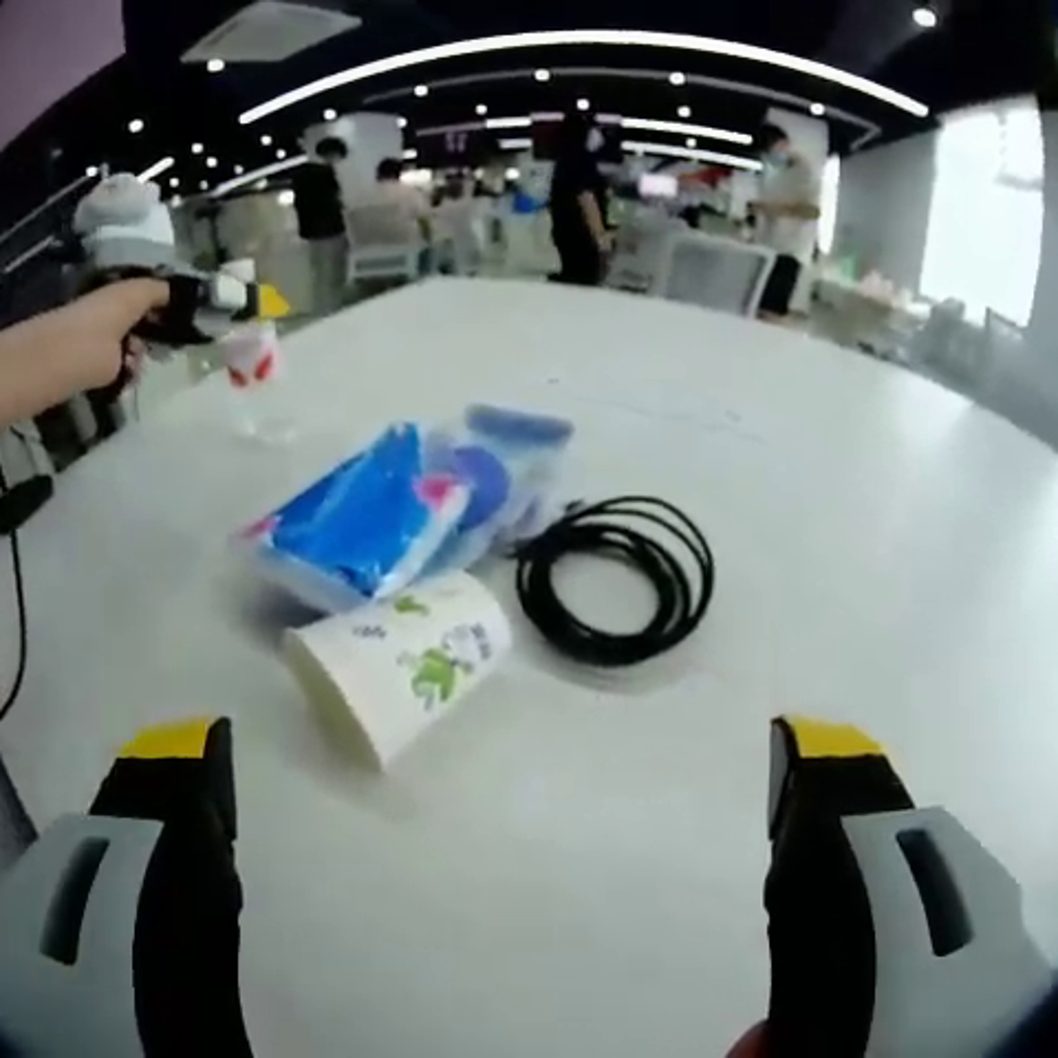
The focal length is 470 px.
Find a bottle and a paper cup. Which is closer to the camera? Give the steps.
Bottle: at (250, 364), depth ≈ 34.6 cm
Paper cup: at (400, 657), depth ≈ 16.2 cm
Comparison: 16.2 < 34.6
Answer: paper cup
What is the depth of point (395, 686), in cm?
15.6
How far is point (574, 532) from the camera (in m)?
0.283
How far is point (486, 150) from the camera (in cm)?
252.1
